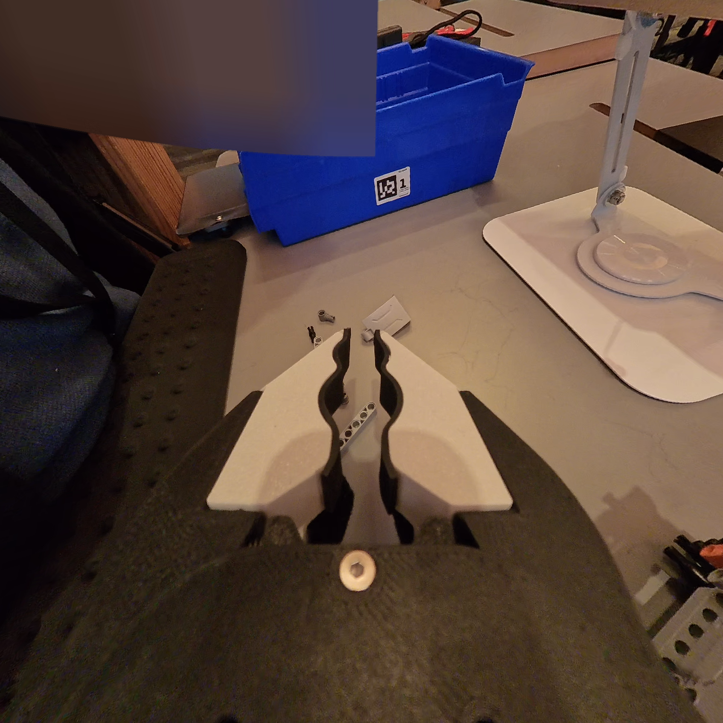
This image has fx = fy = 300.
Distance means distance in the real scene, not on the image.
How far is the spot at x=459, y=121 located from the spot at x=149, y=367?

14.1 inches

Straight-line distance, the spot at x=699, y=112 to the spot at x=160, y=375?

27.1 inches

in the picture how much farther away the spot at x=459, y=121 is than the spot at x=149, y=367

2.1 inches

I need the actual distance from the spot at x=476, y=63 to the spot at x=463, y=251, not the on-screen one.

8.9 inches

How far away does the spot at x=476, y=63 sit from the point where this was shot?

13.3 inches

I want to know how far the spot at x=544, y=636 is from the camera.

1.7 inches

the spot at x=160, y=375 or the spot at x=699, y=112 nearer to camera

The spot at x=160, y=375

